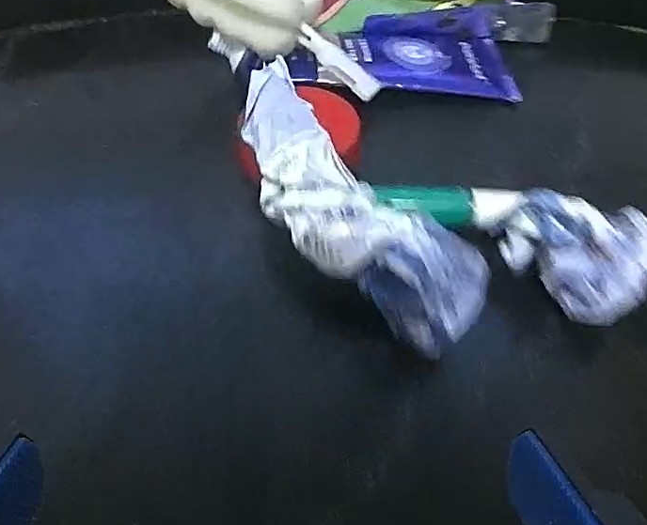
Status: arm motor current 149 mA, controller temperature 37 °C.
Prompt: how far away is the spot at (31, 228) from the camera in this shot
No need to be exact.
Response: approx. 20 cm

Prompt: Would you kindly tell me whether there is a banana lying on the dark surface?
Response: No, there isn't.

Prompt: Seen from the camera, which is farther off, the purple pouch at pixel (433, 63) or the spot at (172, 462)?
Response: the purple pouch at pixel (433, 63)

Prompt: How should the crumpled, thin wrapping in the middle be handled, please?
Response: Grip it gently to avoid tearing

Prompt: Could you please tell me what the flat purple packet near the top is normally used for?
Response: Holding a packaged product

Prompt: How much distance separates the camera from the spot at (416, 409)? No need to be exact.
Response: approx. 16 cm

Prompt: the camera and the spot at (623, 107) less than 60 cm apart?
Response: yes

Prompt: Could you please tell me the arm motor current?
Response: 149 mA

